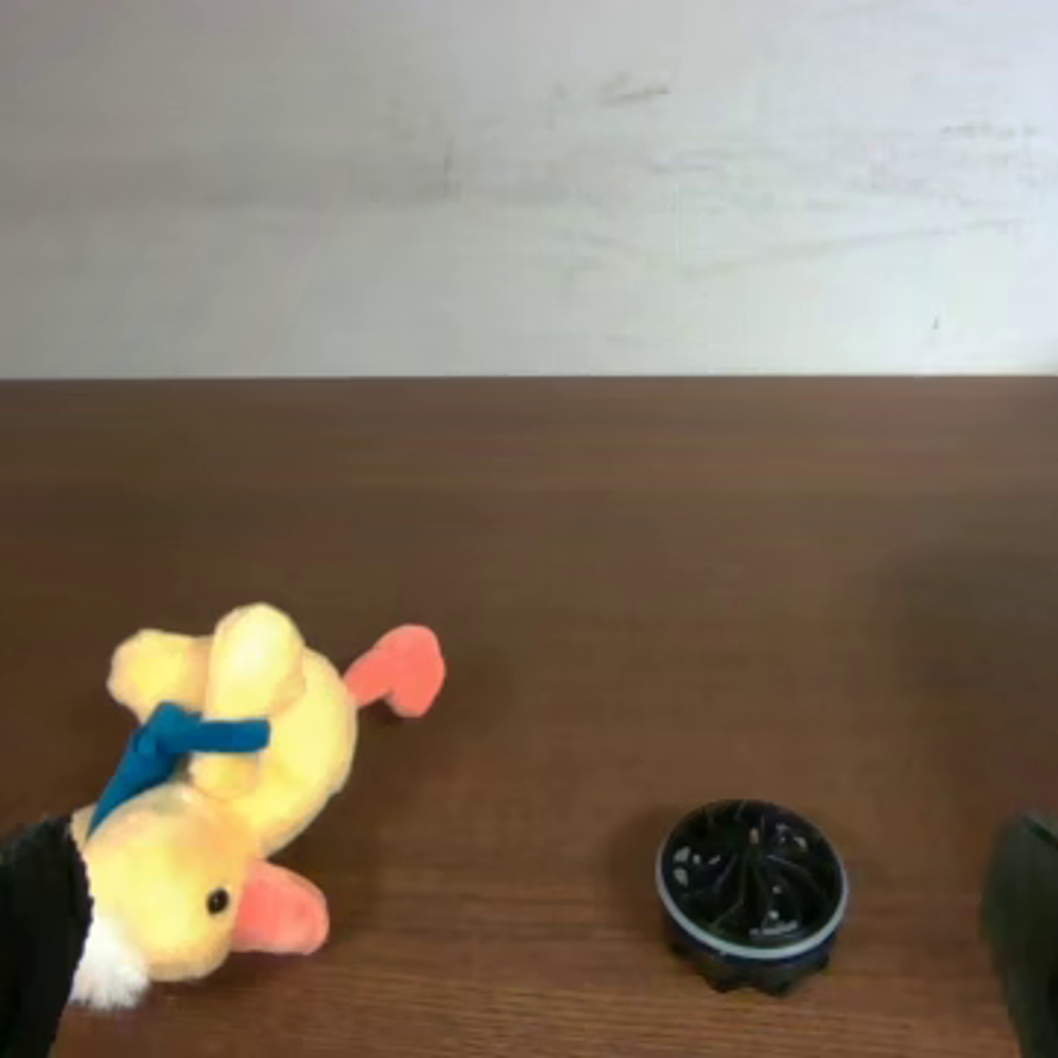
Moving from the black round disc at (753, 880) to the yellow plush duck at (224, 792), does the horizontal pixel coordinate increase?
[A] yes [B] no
B
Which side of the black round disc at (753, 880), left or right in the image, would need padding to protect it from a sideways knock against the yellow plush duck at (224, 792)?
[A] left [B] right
A
